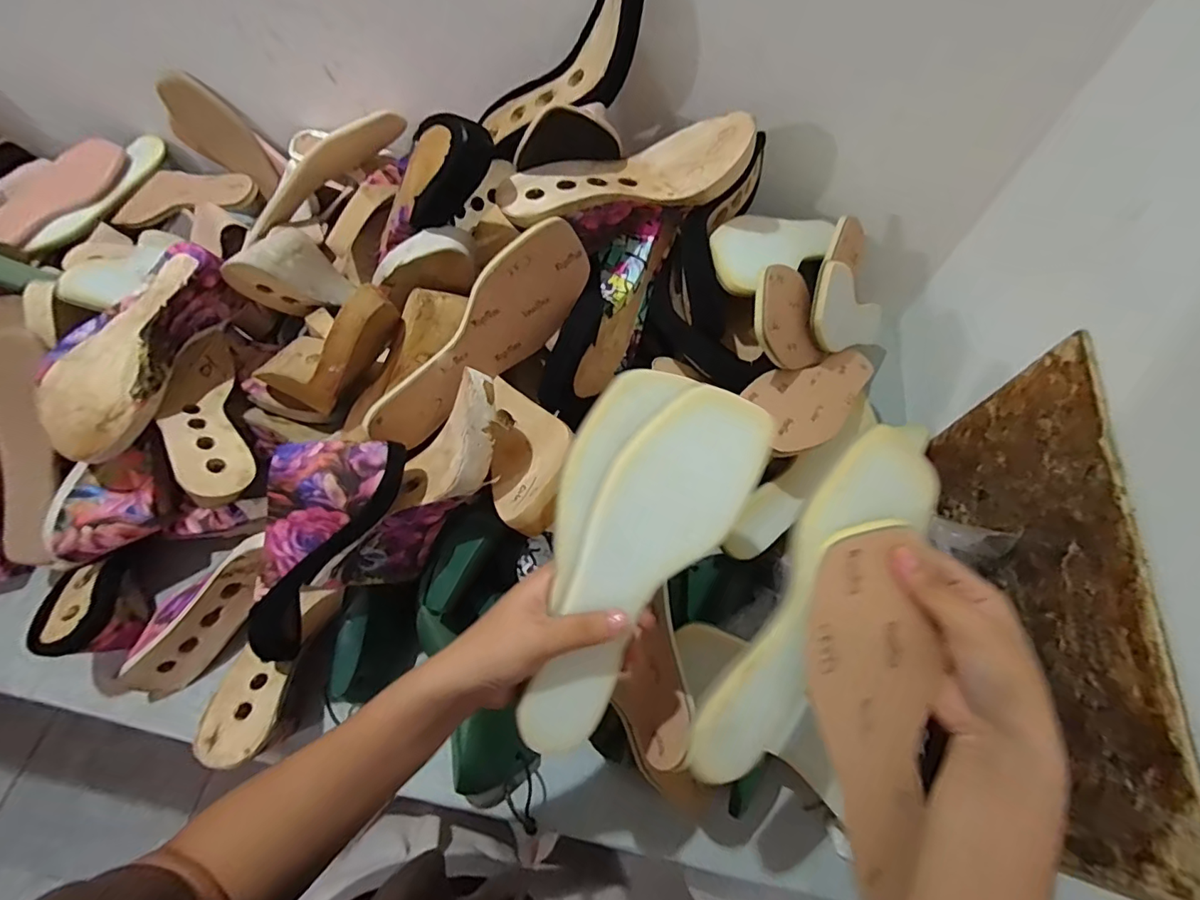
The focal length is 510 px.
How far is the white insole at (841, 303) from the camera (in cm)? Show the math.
Edge pixels: (834, 260), (834, 352)
Real size ≈ 10.4 cm
Size in the image = 352 − 260 = 92 px
Distance from the camera = focal length × real size ÷ size in the image = 510 × 10.4 ÷ 92 = 57.7 cm
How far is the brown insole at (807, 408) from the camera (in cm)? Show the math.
Edge pixels: (744, 398), (863, 354)
Real size ≈ 13.1 cm
Size in the image = √((863 − 744)² + (398 − 354)²) = 127 px
Distance from the camera = focal length × real size ÷ size in the image = 510 × 13.1 ÷ 127 = 52.6 cm
